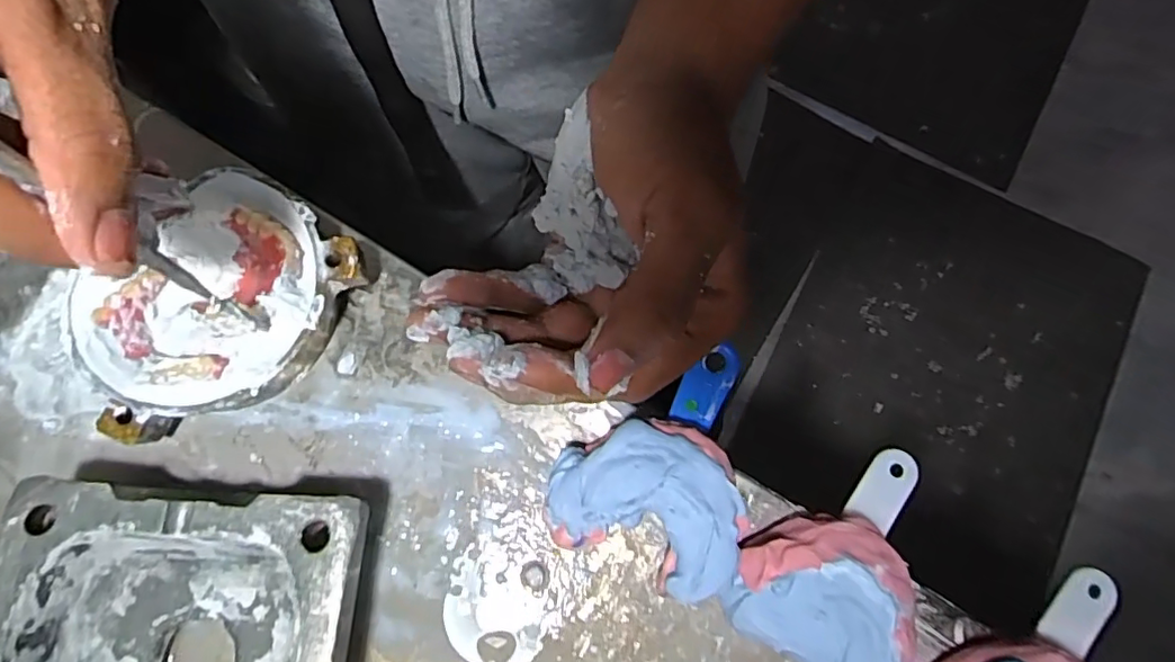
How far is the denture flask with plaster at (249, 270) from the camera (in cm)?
26.9
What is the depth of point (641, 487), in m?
0.244
